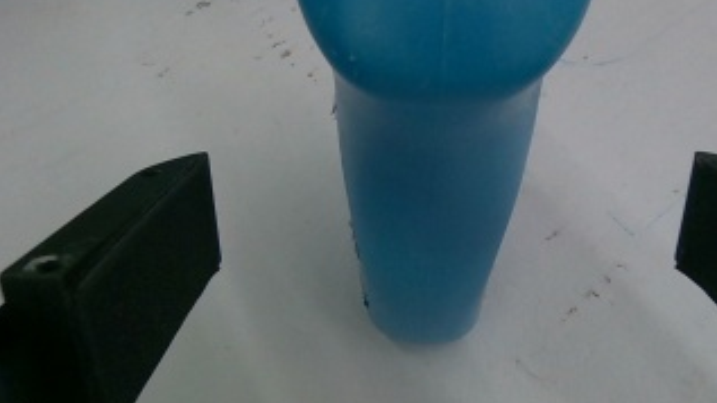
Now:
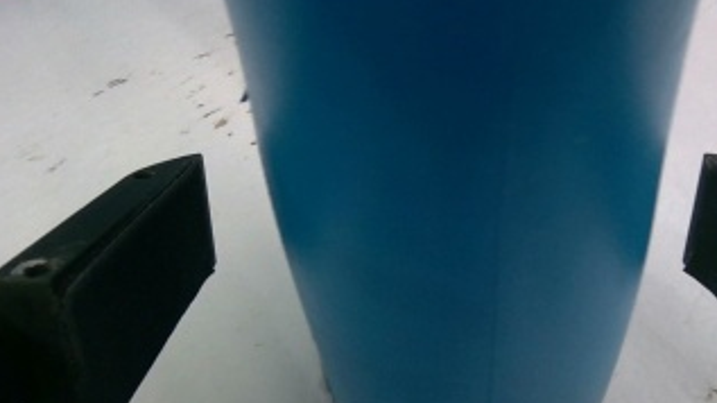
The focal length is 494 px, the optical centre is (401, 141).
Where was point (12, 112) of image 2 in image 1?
[124, 20]
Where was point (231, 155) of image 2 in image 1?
[294, 81]
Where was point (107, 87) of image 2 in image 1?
[196, 7]
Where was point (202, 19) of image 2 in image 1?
out of view
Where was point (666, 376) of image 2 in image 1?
[564, 280]
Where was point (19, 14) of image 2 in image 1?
out of view
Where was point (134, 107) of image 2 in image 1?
[218, 30]
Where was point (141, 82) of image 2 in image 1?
[223, 7]
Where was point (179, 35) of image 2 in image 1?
out of view
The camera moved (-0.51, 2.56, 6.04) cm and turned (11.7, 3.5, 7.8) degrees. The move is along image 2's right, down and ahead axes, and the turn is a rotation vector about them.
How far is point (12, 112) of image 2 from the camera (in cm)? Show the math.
In image 1: (124, 20)
Lens distortion: small
Without the rotation = (124, 20) rotated by (-11.7, -3.5, -7.8) degrees = (82, 161)
Disparity in x = 82 - 12 = 70 px
Pixels from centre = 82 - 401 = -319 px
Depth = (focal length * move right - pixels from centre * move ahead) / disparity = (494 * (-0.51) - (-319) * 6.04) / 70 = (-251.94 - (-1926.76)) / 70 = 1674.82 / 70 = 23.9 cm
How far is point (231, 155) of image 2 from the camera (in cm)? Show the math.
In image 1: (294, 81)
Lens distortion: small
Without the rotation = (294, 81) rotated by (-11.7, -3.5, -7.8) degrees = (262, 199)
Disparity in y = 199 - 155 = 44 px
Pixels from centre = 199 - 141 = 58 px
Depth = (focal length * move down - pixels from centre * move ahead) / disparity = (494 * 2.56 - 58 * 6.04) / 44 = (1264.64 - 350.32) / 44 = 914.32 / 44 = 20.8 cm
